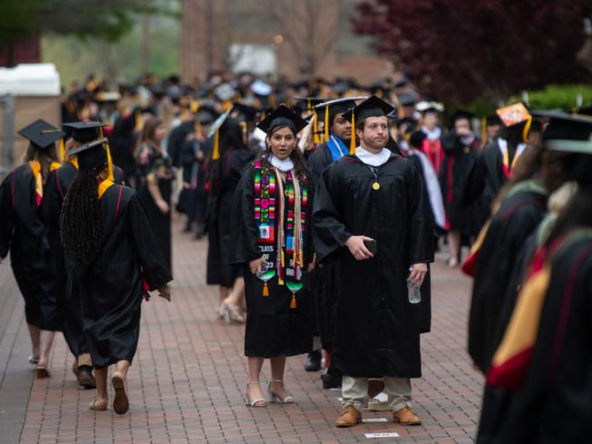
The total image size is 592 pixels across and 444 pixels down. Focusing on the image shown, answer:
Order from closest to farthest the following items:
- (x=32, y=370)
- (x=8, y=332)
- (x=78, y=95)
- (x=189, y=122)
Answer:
(x=32, y=370) < (x=8, y=332) < (x=189, y=122) < (x=78, y=95)

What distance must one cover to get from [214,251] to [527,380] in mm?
17472

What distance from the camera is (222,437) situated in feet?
50.7

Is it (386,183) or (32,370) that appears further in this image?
(32,370)

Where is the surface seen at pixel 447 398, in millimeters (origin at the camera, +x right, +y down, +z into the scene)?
(1065, 1236, 17564)

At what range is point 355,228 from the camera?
15.5m

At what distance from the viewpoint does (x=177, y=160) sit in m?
43.4

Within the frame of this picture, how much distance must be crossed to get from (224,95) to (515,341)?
38.9 meters

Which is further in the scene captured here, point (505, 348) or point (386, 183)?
point (386, 183)

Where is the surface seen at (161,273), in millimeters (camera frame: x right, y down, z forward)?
(-907, 349, 16827)

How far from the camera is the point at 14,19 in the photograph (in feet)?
147

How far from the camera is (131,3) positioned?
181ft

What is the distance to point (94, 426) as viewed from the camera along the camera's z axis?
53.1 ft

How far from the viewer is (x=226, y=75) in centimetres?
6981

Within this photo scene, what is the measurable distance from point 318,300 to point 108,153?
176 cm

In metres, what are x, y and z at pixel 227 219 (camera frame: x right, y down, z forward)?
(-0.69, -0.02, 25.12)

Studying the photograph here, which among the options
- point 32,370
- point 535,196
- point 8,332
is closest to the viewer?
point 535,196

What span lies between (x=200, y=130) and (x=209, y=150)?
14376 mm

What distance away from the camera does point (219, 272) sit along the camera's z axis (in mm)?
25780

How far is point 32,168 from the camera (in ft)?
64.3

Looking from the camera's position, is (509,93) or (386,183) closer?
(386,183)

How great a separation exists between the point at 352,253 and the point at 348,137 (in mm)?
3351

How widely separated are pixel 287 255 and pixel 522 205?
21.0 feet
